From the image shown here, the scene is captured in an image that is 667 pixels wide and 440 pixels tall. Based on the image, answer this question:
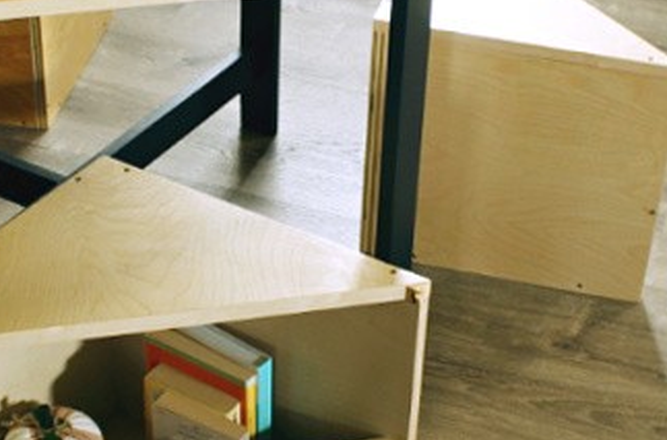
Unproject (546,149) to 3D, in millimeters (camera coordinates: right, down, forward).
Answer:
(283, -94, 2025)

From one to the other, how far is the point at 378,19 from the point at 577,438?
0.58 meters

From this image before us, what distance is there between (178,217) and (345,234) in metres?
0.57

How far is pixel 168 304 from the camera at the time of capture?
1529 millimetres

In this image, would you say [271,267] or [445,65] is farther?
[445,65]

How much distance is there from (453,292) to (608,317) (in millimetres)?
213

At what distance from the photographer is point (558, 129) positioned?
200 centimetres

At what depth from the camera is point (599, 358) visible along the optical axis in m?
2.03

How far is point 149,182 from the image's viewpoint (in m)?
1.76

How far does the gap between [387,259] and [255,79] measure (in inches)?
24.8

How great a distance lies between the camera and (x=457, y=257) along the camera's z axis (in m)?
2.15

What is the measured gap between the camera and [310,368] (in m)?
1.65

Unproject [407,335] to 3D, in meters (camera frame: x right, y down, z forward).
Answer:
(0.08, 0.12, 1.56)

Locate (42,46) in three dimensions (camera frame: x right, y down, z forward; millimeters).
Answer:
(-459, -273, 2332)

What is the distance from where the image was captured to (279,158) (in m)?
2.38

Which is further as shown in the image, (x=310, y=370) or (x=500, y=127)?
(x=500, y=127)

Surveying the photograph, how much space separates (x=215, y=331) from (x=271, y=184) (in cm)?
66

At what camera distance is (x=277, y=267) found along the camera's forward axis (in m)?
1.58

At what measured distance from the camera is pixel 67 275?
5.17 ft

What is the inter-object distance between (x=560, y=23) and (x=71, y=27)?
87cm
